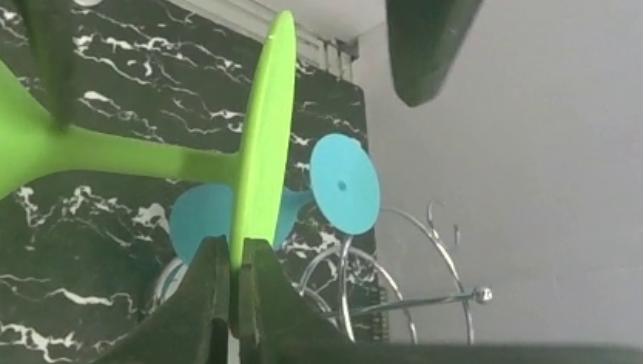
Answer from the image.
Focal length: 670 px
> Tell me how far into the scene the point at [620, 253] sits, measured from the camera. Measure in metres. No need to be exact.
Approx. 0.70 metres.
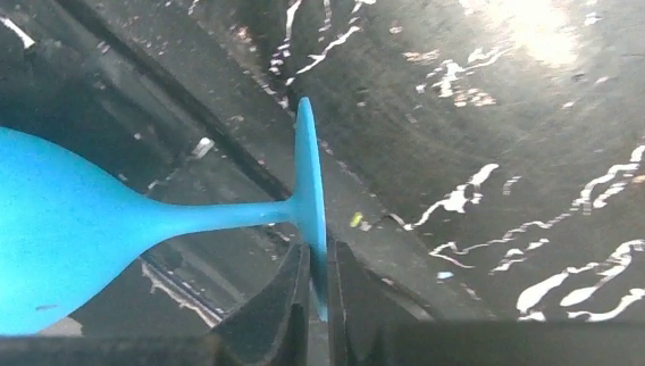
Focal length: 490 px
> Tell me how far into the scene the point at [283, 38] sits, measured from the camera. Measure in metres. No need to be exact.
Approx. 0.18 metres.
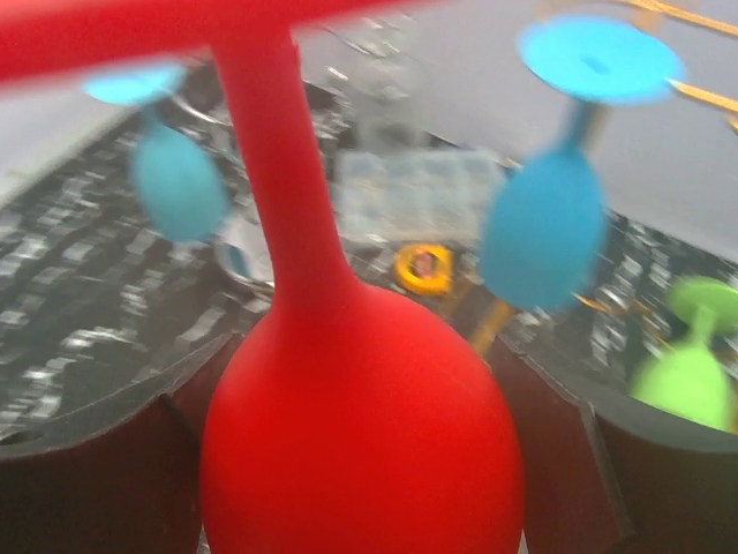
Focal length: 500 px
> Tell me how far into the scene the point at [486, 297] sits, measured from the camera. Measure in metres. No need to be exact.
Approx. 0.57 metres.
